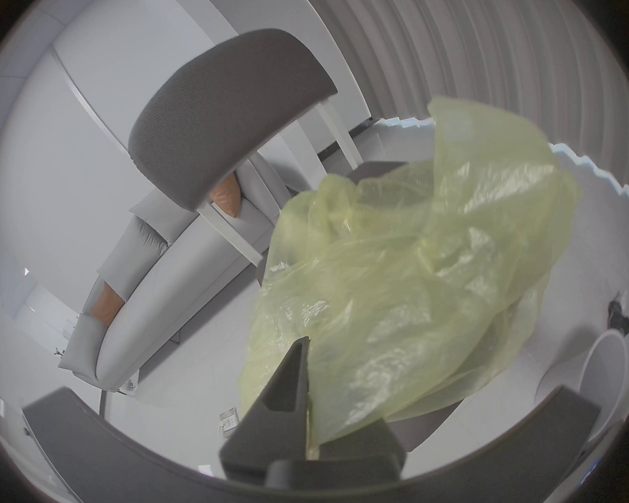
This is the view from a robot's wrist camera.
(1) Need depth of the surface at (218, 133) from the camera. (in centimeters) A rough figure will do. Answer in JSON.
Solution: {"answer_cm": 24}
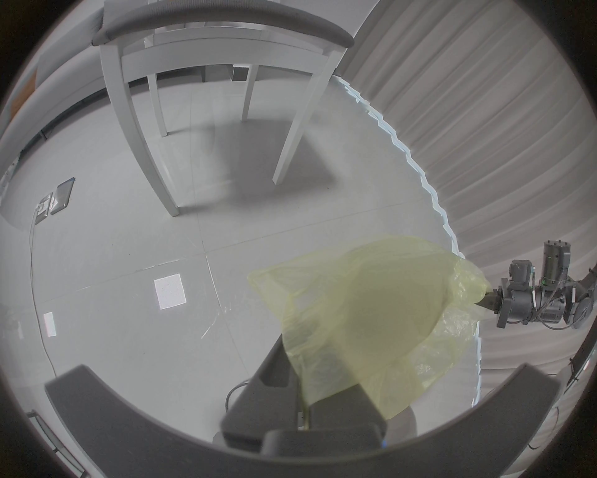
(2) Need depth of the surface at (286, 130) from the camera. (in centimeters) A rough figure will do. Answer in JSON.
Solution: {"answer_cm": 65}
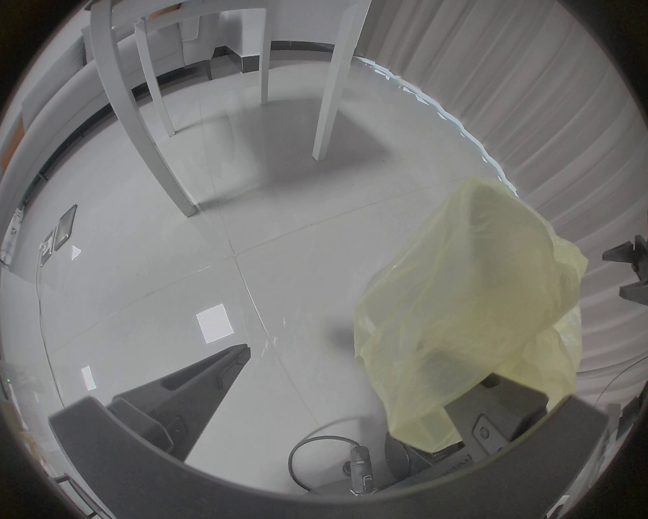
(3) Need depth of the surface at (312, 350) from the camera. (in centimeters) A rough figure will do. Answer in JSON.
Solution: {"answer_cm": 27}
